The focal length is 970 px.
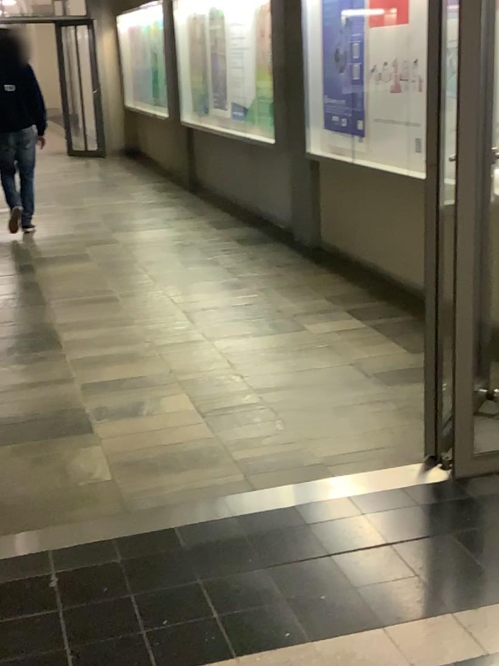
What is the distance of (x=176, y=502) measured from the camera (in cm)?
338

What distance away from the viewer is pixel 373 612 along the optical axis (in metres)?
2.67

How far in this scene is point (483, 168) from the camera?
318 cm

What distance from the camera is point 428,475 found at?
3.49 meters

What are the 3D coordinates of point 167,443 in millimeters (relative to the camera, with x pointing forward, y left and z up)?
(3898, 327, -437)

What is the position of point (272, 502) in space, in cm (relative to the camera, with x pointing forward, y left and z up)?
(335, -8, -58)

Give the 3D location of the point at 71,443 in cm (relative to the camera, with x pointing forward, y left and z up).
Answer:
(393, 72, -44)

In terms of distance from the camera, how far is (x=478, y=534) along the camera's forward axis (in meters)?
3.06

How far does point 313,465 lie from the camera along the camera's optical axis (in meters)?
3.63

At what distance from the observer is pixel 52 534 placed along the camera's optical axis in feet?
10.4

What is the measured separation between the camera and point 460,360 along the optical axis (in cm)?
338

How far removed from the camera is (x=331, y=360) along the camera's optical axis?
482 cm
